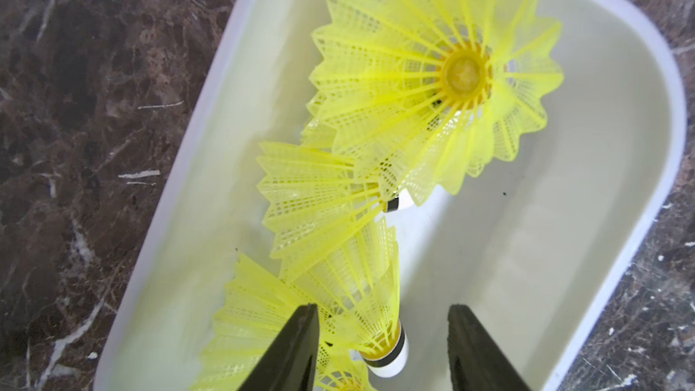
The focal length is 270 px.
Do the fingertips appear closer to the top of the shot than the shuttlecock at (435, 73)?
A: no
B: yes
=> A
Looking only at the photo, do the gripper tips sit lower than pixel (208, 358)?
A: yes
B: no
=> B
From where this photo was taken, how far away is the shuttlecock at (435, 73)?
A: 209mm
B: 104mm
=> B
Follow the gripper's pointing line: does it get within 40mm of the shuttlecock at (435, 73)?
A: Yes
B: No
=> B
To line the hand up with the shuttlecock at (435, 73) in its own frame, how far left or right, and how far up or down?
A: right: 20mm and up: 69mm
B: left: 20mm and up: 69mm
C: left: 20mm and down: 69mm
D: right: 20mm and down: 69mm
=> A
